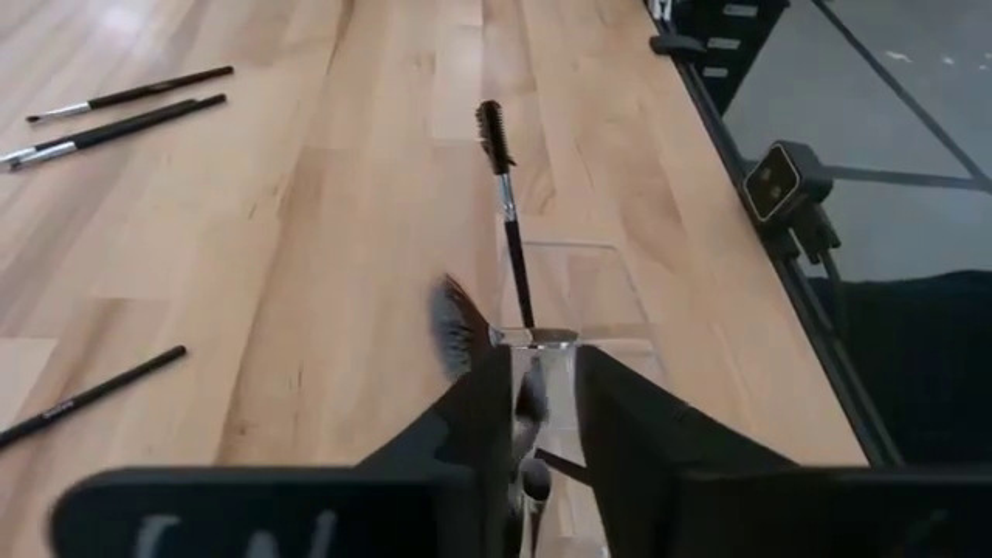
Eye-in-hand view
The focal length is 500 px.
**Forward distance along the gripper's axis, fingertips to the thin brush handle at pixel (95,394)? Use centimeters.**
The approach-axis offset between the TCP and the thin brush handle at pixel (95,394) is 11.4 cm.

**Lateral shift needed to align the end effector with the thin brush handle at pixel (95,394)? Use centimeters.**
The lateral shift required before the jaws line up with the thin brush handle at pixel (95,394) is 21.0 cm left.

